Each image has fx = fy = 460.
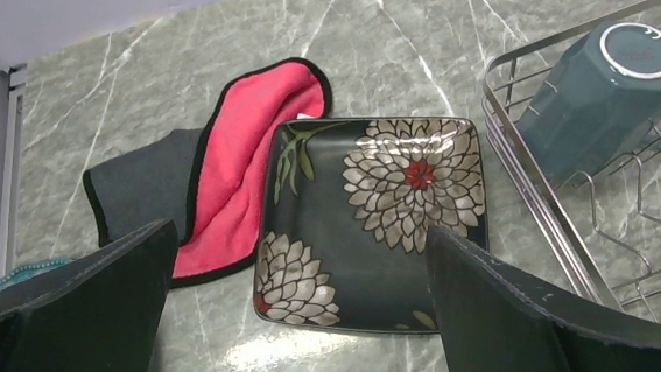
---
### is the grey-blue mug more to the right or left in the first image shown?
right

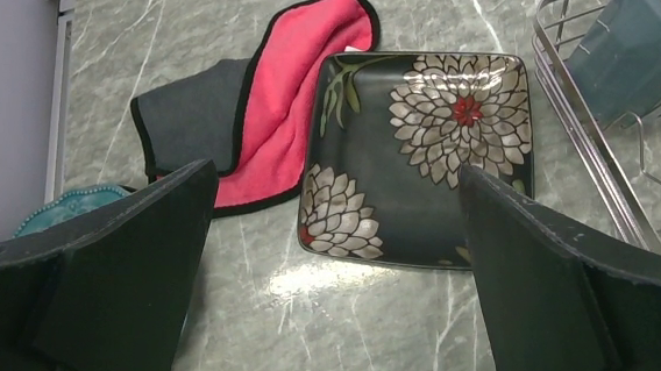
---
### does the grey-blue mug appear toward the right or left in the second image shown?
right

